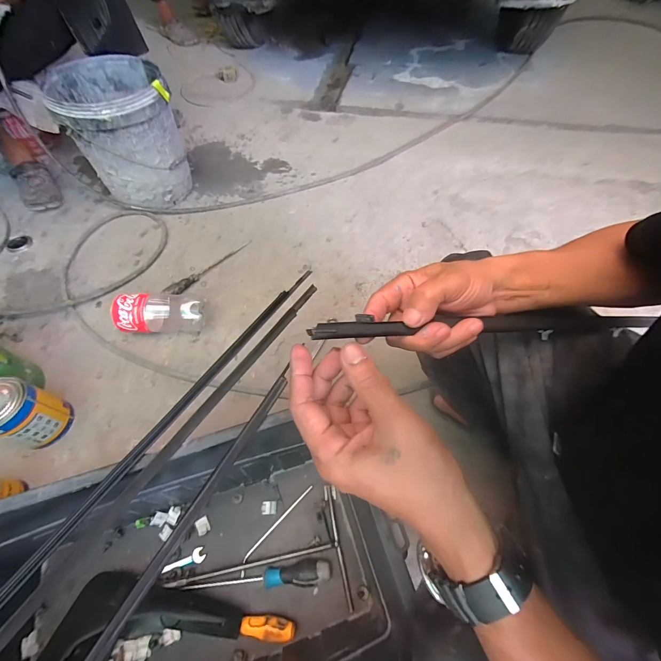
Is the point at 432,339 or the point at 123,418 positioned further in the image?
the point at 123,418

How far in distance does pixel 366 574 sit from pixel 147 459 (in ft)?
1.305

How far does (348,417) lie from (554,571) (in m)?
0.236

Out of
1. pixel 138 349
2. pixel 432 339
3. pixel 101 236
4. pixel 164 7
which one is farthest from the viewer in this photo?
pixel 164 7

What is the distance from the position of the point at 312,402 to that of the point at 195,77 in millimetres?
1875

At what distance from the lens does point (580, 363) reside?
0.377m

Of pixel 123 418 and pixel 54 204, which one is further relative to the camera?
pixel 54 204

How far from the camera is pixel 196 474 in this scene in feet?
1.606

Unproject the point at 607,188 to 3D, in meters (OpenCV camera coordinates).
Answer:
(0.957, -0.490, 1.097)

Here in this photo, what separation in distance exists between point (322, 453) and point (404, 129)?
1485 millimetres

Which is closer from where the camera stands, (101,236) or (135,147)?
(135,147)

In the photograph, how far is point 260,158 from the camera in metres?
1.207

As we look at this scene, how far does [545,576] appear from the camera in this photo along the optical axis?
276mm

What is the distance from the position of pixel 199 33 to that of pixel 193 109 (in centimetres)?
78.9

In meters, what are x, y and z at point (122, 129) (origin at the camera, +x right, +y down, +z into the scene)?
(-0.531, -0.513, 0.811)

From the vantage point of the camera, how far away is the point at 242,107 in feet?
4.600

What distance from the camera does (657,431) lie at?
0.328 meters

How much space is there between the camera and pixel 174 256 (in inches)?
37.10

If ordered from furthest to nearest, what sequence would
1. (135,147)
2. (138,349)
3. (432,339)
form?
(135,147) > (138,349) > (432,339)

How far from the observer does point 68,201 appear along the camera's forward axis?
102.8 cm

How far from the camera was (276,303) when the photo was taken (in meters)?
0.541

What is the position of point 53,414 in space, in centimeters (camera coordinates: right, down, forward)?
(-55.2, 16.8, 63.3)

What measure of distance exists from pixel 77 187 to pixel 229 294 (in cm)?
72.1
